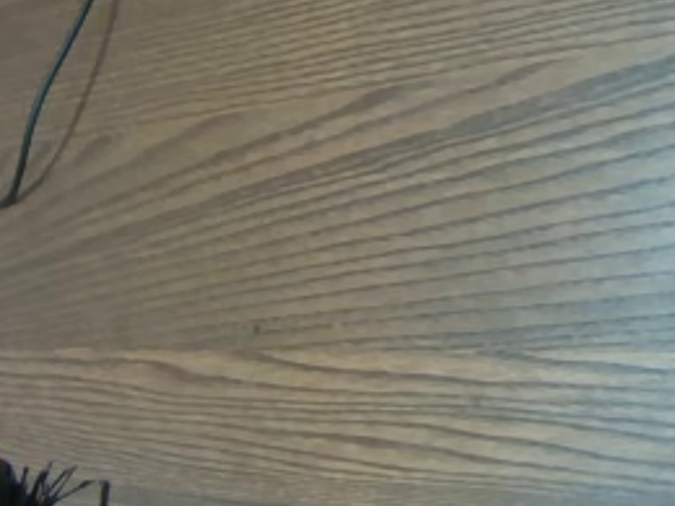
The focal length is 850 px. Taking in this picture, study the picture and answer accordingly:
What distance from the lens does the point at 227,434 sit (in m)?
0.443

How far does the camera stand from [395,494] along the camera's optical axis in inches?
15.19

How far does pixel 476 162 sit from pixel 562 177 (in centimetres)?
4.0

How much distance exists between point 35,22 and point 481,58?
300 millimetres

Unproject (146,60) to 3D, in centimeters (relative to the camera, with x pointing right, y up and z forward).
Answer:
(-10.2, 10.5, 47.3)

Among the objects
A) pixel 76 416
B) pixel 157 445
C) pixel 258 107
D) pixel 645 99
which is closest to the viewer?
pixel 645 99

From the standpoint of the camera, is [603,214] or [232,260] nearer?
[603,214]

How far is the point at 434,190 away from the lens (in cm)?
37.1

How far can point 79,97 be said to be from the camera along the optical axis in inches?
19.86

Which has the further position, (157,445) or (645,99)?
(157,445)

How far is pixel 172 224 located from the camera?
0.463 metres

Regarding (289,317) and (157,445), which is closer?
(289,317)

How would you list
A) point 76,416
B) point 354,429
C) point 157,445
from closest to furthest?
point 354,429, point 157,445, point 76,416

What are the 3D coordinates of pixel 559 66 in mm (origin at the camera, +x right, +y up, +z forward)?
(92, 77, 336)

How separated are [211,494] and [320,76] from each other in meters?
0.218

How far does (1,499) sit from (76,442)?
43.6 centimetres

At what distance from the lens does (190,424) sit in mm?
457

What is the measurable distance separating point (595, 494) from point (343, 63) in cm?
22.2

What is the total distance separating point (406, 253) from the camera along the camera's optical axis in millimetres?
380

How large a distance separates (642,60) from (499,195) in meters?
0.081

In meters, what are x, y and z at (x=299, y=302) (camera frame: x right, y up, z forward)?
(-0.016, -0.023, 0.415)

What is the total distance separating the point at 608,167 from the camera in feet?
1.066

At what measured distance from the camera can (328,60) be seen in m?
0.404
